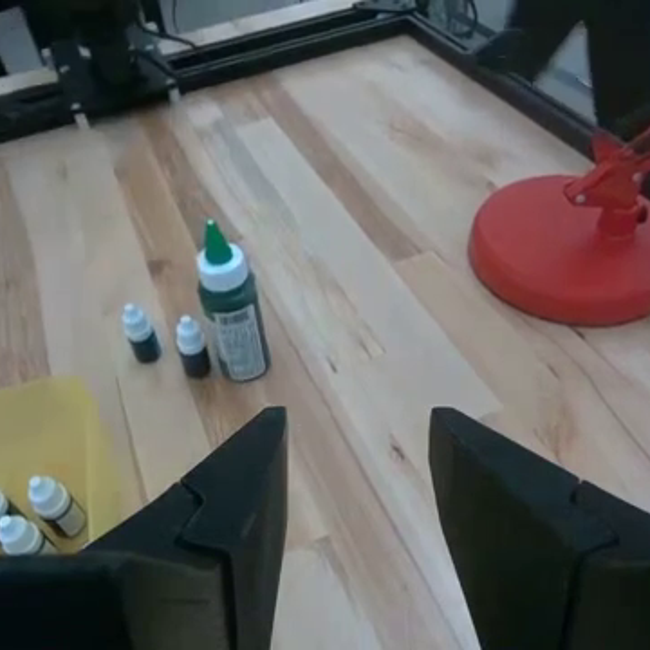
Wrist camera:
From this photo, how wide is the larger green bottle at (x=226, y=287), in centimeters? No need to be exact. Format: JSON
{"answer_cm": 3}
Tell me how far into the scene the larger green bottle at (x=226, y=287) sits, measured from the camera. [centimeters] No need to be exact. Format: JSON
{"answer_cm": 33}
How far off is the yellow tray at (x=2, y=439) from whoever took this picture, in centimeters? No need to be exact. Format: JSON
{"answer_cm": 33}
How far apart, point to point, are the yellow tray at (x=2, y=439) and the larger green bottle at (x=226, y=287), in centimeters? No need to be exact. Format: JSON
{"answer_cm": 15}
